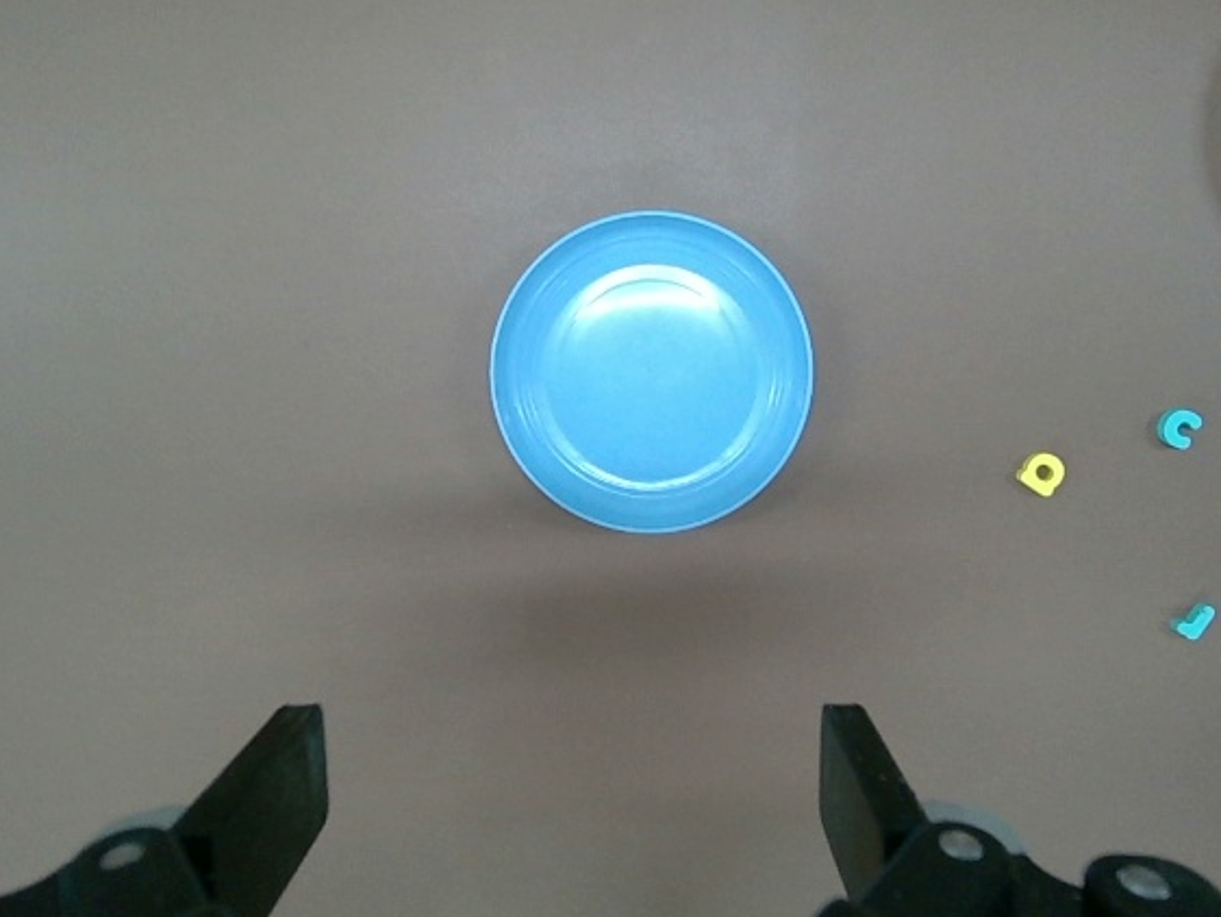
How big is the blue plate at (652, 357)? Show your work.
Real span ≈ 19.7 cm
Edges: (651, 211), (651, 531)
Apparent span = 531 − 211 = 320 px
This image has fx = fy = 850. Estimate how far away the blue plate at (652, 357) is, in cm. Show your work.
Distance = focal length × real span ÷ apparent span = 850 × 19.7 ÷ 320 = 52.3 cm
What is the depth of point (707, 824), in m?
0.571
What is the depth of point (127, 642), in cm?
56.2
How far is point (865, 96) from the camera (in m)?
0.521
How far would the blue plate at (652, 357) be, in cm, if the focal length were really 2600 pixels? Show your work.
Distance = focal length × real span ÷ apparent span = 2600 × 19.7 ÷ 320 = 160.1 cm
